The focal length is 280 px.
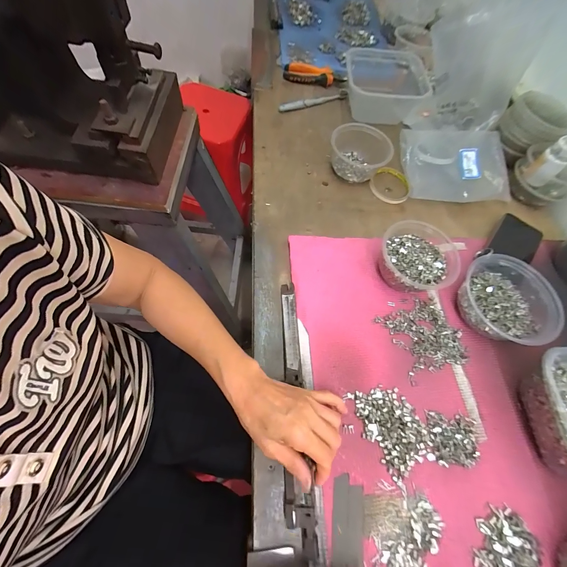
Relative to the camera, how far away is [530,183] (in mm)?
539

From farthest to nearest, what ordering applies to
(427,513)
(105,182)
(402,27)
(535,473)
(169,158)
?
(402,27)
(169,158)
(105,182)
(535,473)
(427,513)

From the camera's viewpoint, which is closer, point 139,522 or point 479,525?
point 479,525

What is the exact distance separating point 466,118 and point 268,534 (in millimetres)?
876

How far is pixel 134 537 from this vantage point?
42.3cm

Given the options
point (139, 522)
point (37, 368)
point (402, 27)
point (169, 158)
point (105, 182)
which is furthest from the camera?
point (402, 27)

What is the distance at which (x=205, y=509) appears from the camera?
475 mm

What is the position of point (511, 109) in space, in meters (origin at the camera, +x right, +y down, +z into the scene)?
(0.467, -0.356, 0.569)

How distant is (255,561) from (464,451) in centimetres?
27.3

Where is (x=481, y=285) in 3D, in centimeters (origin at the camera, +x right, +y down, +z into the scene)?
(30.3, 0.3, 42.6)

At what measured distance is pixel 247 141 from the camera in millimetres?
1216

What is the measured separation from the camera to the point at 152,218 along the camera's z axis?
1.812 feet

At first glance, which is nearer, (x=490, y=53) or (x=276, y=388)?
(x=276, y=388)

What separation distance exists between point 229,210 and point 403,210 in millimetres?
577

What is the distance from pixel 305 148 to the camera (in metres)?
0.566

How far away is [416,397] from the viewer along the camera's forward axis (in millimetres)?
372

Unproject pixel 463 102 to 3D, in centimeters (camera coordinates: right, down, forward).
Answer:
(42.1, -42.4, 64.9)

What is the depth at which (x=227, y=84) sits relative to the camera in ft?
4.628

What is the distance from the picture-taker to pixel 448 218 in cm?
53.3

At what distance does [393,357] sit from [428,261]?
0.151m

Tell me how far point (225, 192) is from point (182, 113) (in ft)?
0.917
